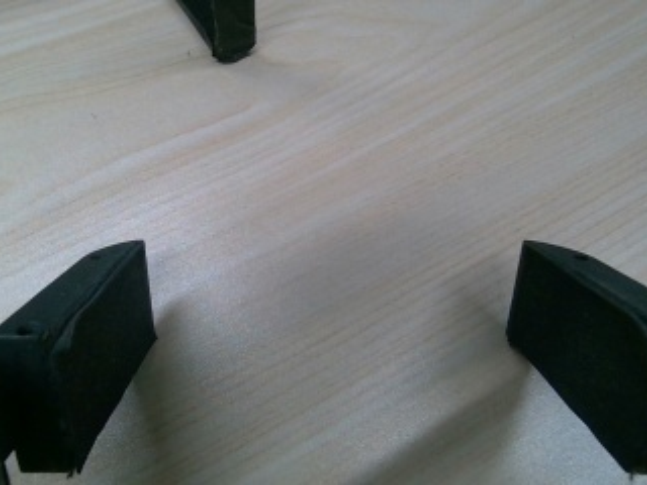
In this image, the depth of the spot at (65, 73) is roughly 14.4 cm.
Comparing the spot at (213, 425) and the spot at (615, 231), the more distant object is the spot at (615, 231).
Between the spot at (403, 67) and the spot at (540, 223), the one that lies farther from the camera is the spot at (403, 67).
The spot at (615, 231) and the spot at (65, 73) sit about 18.0 cm from each other.
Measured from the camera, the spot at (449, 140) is 14.2 cm away.
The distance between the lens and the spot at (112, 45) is 15.3 cm.
